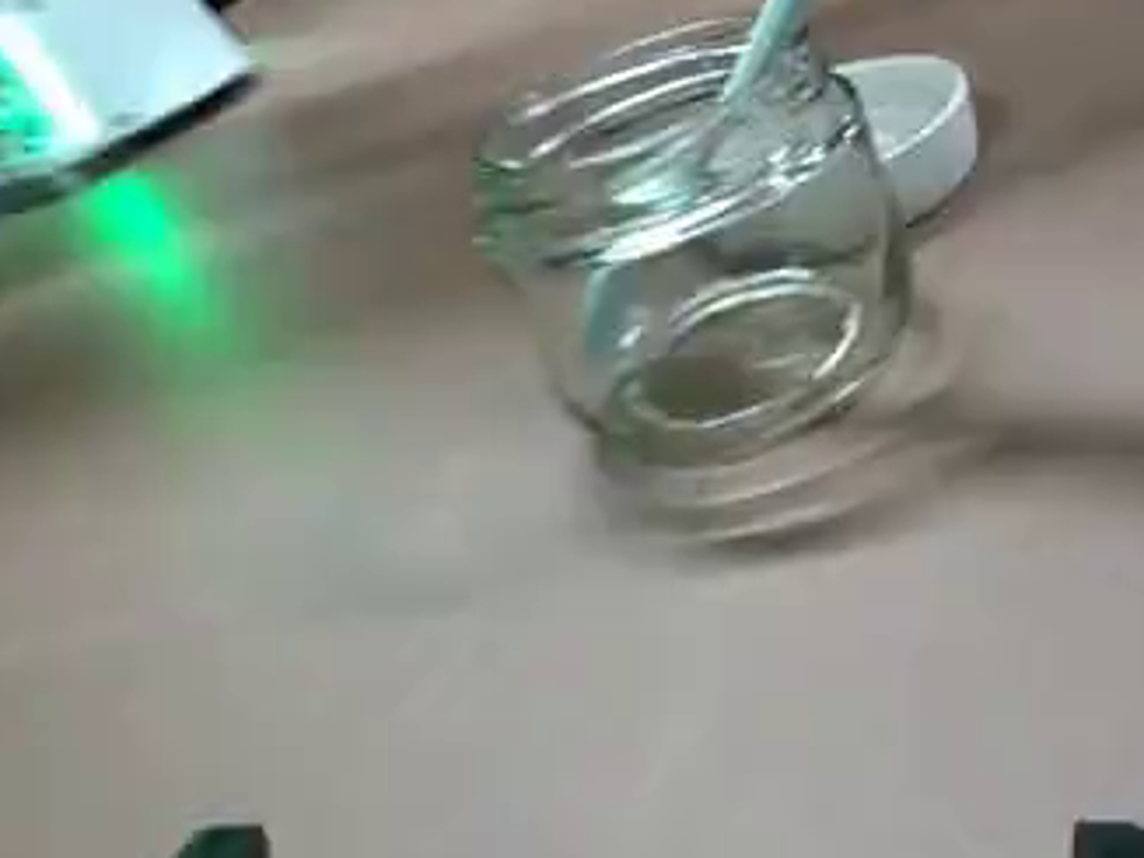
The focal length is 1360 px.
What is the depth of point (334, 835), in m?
0.224
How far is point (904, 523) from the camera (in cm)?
24.1
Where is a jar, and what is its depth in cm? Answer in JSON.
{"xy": [701, 250], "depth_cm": 26.5}
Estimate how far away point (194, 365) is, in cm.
44.4
